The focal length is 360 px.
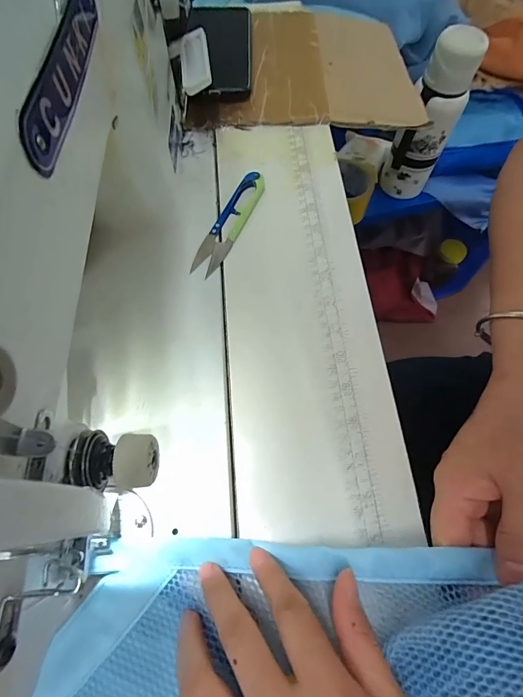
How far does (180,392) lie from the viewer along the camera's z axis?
0.28 m

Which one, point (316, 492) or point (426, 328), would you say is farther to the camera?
point (426, 328)

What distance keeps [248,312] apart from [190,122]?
23.2cm

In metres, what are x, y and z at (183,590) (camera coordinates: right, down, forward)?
(-0.047, 0.146, 0.218)

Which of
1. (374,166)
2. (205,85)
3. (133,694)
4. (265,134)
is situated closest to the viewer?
(133,694)

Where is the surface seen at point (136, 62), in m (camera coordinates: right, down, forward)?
(-0.084, -0.192, 0.243)

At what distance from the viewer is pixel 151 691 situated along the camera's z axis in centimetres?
19.5

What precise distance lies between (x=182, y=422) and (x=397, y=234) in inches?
36.23

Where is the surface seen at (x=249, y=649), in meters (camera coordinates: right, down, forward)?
(-0.006, 0.142, 0.171)

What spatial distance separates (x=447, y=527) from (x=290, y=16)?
581 mm

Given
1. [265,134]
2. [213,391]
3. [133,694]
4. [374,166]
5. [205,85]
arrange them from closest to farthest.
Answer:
[133,694] → [213,391] → [205,85] → [265,134] → [374,166]

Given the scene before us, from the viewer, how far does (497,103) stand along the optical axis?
0.67 meters

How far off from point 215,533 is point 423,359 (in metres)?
0.37

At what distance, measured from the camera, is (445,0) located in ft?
2.34

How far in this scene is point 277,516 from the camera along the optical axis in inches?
9.48

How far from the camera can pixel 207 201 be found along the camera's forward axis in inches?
13.70

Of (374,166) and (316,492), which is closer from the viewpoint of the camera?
(316,492)

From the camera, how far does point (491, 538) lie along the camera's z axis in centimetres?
21.7

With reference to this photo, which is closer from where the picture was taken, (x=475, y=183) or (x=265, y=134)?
(x=265, y=134)

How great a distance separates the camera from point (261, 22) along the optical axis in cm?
44.8

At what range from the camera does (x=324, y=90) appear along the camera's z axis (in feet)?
1.32

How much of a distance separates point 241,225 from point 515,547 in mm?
304

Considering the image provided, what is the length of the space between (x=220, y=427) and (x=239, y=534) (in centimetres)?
7.2
